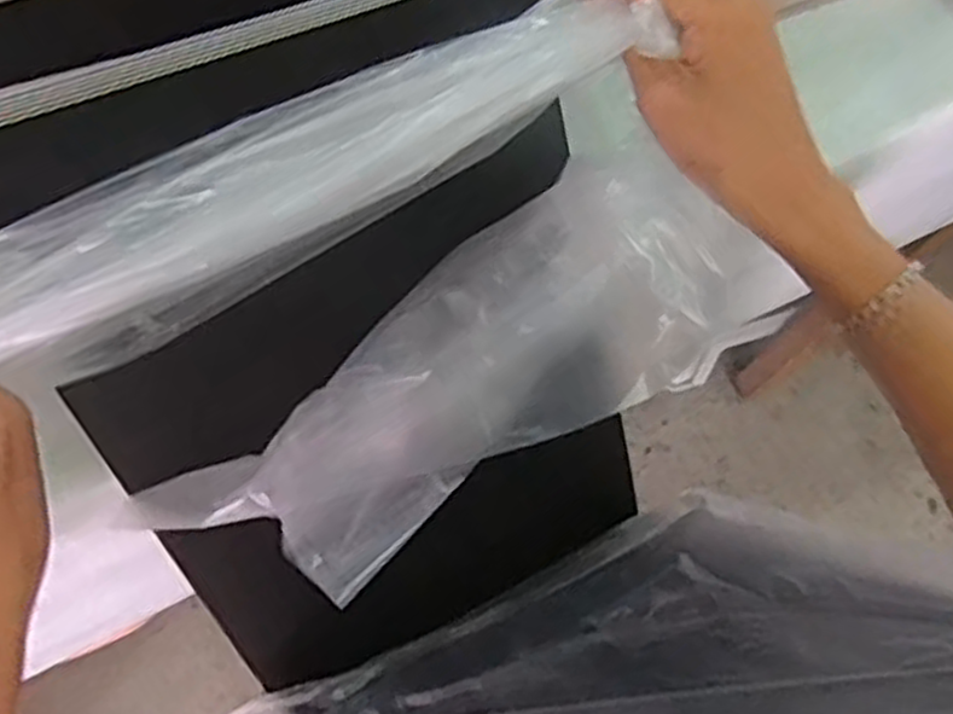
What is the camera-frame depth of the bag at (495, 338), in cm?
37.3
